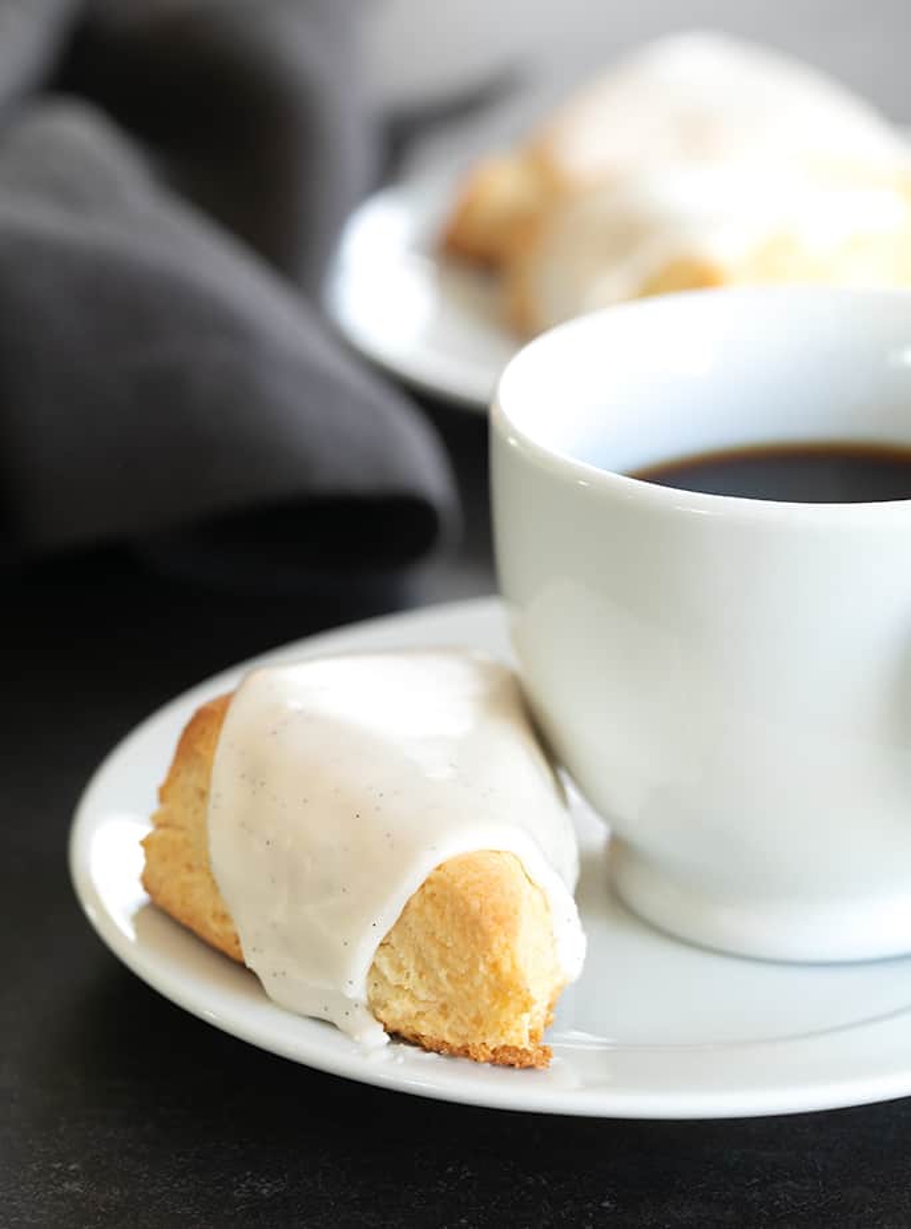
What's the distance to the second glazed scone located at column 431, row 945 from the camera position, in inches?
15.1
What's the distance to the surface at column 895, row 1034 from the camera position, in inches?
15.2
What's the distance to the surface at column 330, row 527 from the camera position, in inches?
21.6
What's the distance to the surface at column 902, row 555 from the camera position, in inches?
15.2
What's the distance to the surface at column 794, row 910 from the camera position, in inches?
16.2
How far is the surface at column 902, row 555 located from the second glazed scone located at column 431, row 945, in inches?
3.1
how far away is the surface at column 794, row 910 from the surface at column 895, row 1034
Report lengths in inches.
1.2
